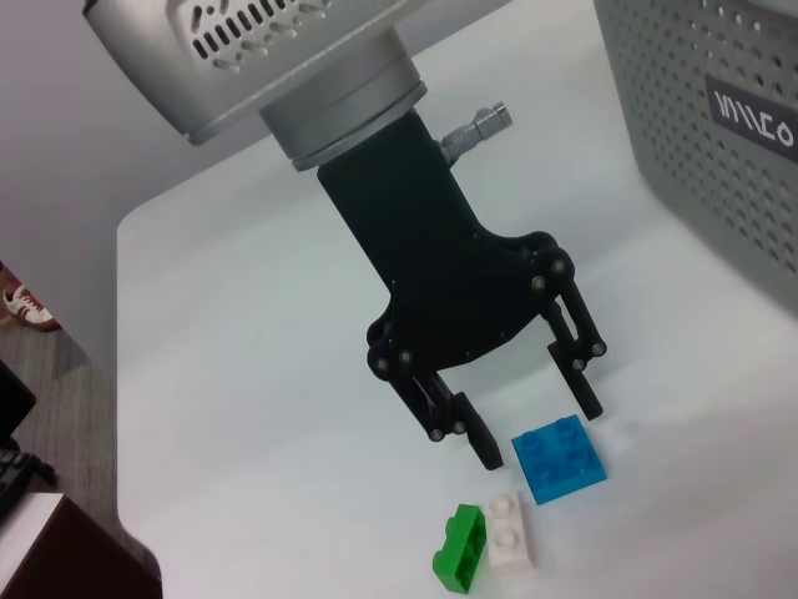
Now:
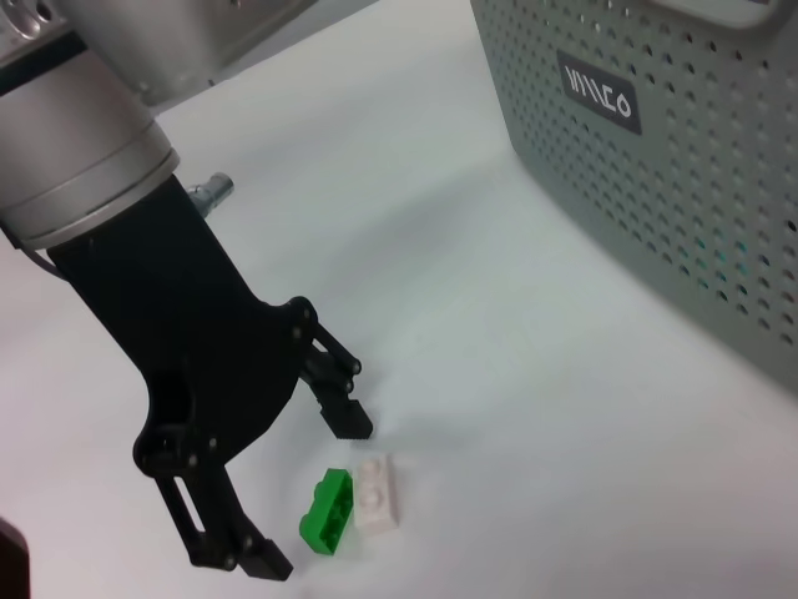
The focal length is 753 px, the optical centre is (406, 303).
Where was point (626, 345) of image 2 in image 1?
[777, 382]
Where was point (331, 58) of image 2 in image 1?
[439, 75]
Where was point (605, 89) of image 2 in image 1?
[763, 116]
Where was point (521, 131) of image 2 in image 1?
[652, 153]
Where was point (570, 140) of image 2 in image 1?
[714, 165]
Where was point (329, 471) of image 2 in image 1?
[461, 506]
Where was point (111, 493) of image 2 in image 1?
[241, 515]
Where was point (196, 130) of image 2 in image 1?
hidden
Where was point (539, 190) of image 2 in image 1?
[668, 212]
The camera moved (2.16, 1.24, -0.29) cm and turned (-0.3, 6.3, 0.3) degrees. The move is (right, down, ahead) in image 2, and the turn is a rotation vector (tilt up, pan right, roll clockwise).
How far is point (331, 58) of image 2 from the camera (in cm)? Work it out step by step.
In image 1: (439, 75)
Lens distortion: small
Without the rotation = (439, 75) rotated by (0.3, -6.3, -0.3) degrees = (355, 70)
Parallax in x = 355 - 331 = 24 px
Pixels from centre = 355 - 406 = -51 px
Depth = (focal length * move right - pixels from centre * move ahead) / parallax = (753 * 2.16 - (-51) * (-0.29)) / 24 = (1626.48 - 14.79) / 24 = 1611.69 / 24 = 67.2 cm
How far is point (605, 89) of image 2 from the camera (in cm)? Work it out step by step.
In image 1: (763, 116)
Lens distortion: small
Without the rotation = (763, 116) rotated by (0.3, -6.3, -0.3) degrees = (666, 119)
Parallax in x = 666 - 605 = 61 px
Pixels from centre = 666 - 406 = 260 px
Depth = (focal length * move right - pixels from centre * move ahead) / parallax = (753 * 2.16 - 260 * (-0.29)) / 61 = (1626.48 - (-75.4)) / 61 = 1701.88 / 61 = 27.9 cm
